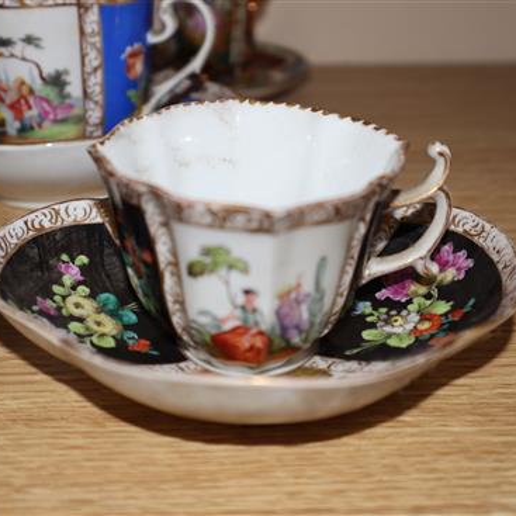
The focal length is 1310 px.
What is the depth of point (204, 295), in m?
0.308
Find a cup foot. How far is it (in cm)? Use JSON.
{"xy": [249, 367], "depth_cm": 31.7}
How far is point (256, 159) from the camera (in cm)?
35.7
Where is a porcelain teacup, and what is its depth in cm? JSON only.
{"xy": [256, 221], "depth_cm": 29.0}
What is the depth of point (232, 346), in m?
0.312
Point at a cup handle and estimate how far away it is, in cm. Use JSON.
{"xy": [435, 224], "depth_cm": 33.5}
